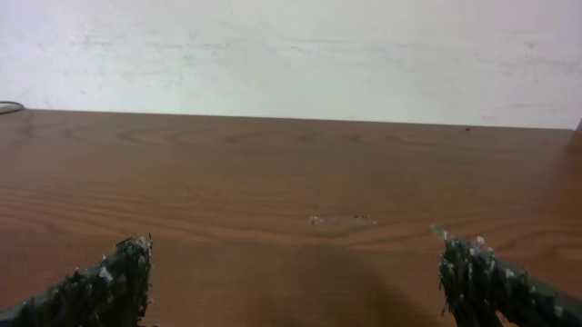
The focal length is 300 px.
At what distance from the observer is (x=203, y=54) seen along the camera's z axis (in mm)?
562

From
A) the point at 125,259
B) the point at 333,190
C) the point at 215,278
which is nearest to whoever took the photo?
the point at 125,259

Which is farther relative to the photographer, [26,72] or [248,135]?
[26,72]

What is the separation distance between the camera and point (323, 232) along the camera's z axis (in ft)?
1.111

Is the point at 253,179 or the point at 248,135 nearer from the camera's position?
the point at 253,179

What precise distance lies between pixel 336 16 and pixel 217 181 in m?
0.351

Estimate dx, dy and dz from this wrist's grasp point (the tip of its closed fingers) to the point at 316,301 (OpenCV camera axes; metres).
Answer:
(0.026, 0.090, 0.170)

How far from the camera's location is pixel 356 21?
0.516 meters

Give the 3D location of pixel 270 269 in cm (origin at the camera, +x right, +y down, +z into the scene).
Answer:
(-1.8, 10.7, 29.4)

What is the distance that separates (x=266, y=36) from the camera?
0.539 m

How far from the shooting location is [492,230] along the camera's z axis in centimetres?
34.4

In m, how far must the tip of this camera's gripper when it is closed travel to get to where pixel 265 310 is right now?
0.189

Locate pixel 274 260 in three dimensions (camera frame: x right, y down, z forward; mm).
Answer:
(-15, 101, 303)

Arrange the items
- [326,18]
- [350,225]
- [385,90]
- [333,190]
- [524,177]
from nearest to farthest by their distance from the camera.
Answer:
1. [350,225]
2. [333,190]
3. [524,177]
4. [326,18]
5. [385,90]

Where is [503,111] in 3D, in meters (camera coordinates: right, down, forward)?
(0.427, -0.101, 0.580)

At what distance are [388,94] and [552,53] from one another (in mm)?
286

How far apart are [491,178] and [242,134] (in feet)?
1.351

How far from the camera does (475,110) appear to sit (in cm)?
58.3

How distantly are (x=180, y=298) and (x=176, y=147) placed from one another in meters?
0.296

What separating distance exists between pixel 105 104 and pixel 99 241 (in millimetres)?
416

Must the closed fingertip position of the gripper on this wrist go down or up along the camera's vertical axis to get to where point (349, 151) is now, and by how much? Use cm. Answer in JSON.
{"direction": "up", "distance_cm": 5.4}

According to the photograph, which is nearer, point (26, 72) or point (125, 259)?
point (125, 259)

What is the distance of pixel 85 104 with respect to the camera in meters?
0.630

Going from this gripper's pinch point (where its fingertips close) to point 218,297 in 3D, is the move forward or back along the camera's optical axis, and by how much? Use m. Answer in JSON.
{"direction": "forward", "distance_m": 0.172}

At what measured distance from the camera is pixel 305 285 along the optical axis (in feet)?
0.912

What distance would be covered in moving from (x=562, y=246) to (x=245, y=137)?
1.514 feet

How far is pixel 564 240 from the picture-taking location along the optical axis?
332 millimetres
